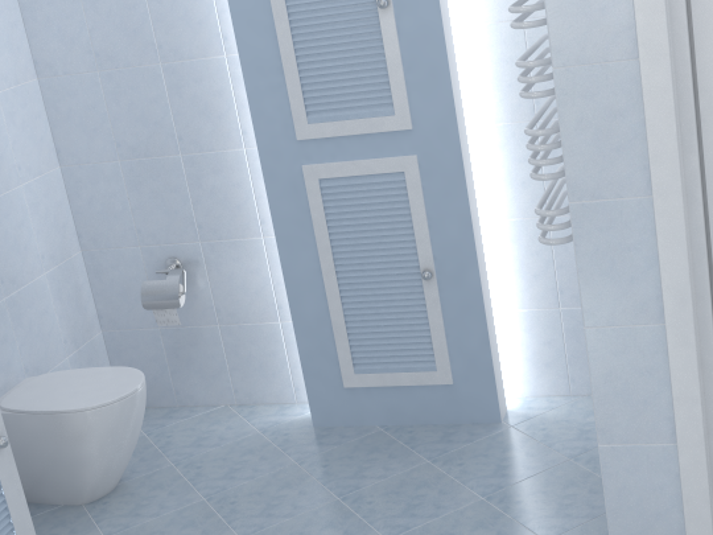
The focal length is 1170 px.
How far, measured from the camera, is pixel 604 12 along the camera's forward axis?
2.66 meters

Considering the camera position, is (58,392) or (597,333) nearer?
(597,333)

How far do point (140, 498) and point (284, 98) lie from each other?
1.41m

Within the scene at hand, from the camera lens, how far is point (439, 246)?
387cm

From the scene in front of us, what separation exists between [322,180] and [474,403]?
93cm

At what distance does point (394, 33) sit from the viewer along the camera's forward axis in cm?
366

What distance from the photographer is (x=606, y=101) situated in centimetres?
273

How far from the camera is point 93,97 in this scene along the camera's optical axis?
4.31m

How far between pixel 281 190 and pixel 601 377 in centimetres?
144

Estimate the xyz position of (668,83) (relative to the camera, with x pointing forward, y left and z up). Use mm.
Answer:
(2657, -720, 424)

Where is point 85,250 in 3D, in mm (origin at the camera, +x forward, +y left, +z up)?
(4548, 1032, 66)

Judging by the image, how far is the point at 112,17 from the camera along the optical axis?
13.7 feet

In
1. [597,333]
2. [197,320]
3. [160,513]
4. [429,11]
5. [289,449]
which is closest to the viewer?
[597,333]

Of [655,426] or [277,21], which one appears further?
[277,21]

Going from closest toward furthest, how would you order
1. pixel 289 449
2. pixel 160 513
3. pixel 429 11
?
pixel 429 11 → pixel 160 513 → pixel 289 449

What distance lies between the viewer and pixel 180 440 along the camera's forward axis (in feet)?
14.3

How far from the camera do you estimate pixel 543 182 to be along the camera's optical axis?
12.8ft

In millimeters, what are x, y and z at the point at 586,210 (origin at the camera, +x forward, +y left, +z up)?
(2837, -564, 139)

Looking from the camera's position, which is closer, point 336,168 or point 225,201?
point 336,168

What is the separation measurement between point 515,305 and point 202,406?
1.34 meters

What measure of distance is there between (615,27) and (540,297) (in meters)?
1.52

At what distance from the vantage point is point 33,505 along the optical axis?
4.07 metres

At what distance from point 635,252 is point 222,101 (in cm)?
183
